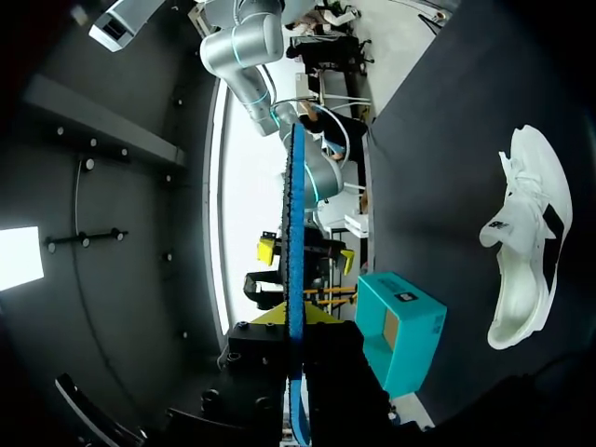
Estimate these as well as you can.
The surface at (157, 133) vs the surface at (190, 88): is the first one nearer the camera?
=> Yes.
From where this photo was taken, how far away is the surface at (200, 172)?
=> The surface at (200, 172) appears at a camera distance of 2.89 metres.
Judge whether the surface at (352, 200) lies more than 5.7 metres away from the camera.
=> No.
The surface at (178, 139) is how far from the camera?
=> The surface at (178, 139) has a depth from the camera of 2.80 metres.
